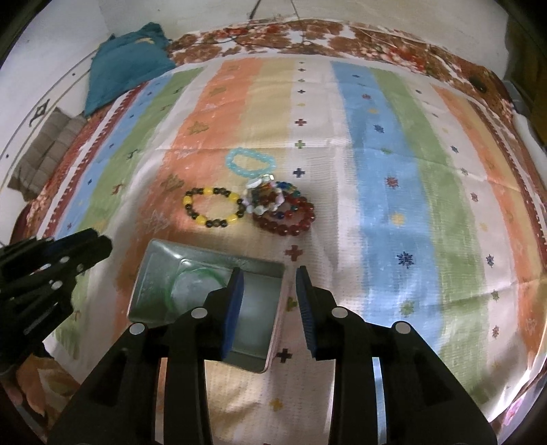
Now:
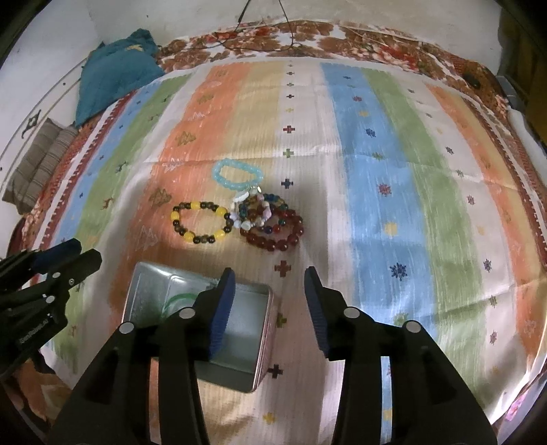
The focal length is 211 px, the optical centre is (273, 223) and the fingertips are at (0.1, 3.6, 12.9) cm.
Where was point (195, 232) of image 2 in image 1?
[207, 216]
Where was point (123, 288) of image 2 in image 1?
[131, 271]
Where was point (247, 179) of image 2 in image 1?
[260, 168]
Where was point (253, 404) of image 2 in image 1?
[260, 389]
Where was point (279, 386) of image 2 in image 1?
[287, 371]
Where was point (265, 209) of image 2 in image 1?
[277, 195]
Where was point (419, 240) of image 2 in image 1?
[425, 232]
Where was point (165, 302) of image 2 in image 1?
[175, 281]
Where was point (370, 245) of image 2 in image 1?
[378, 234]
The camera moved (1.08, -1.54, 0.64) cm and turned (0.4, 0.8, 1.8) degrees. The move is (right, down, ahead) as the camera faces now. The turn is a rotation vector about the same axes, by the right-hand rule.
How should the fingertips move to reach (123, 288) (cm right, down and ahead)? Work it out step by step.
Match in image 1: (131, 271)
Lens distortion: too large to triangulate
Depth ≈ 22.0 cm
Right of the camera ≈ -20.1 cm
Down from the camera ≈ 8.7 cm
Offset = (right, down, depth) - fingertips = (-20.1, 8.7, 22.0) - (0.1, 3.6, 12.9) = (-20.2, 5.1, 9.1) cm
Would the fingertips close on that exact spot? no
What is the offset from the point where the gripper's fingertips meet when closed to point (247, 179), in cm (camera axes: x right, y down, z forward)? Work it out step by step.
Match in image 1: (260, 168)
Lens distortion: small
With the camera's turn undone = (260, 168) rotated by (-0.4, -0.8, -1.8) degrees = (255, 170)
Parallax in y = 170 - 179 = -9 px, too small to triangulate
Depth ≈ 28.7 cm
Right of the camera = (x - centre x) * depth / focal length = (247 - 273) * 28.7 / 211 = -3.5 cm
Down from the camera = (y - centre y) * depth / focal length = (179 - 223) * 28.7 / 211 = -6.0 cm
Offset = (right, down, depth) - fingertips = (-3.5, -6.0, 28.7) - (0.1, 3.6, 12.9) = (-3.6, -9.6, 15.8) cm
Would the fingertips close on that exact spot? no
